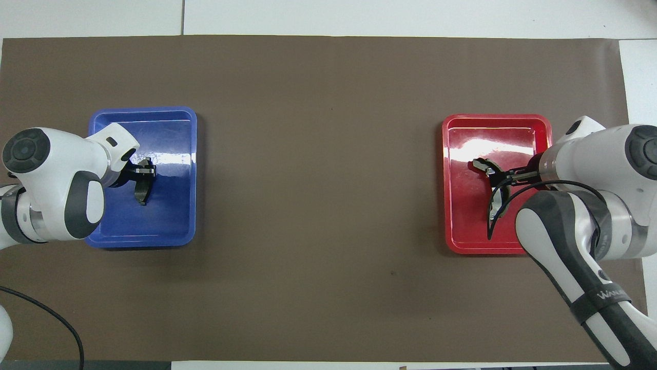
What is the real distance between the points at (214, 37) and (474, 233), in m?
0.808
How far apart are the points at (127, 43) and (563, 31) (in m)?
1.129
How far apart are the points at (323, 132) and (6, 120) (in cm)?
79.5
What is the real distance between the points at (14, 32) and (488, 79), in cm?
122.9
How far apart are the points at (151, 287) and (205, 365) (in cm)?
22.1
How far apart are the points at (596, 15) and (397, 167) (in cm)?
66.2
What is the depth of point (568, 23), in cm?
91.0
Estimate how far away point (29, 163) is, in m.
0.500
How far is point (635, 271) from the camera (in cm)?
83.7
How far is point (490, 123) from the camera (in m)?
0.853
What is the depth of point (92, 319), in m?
0.815
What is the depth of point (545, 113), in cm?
87.5
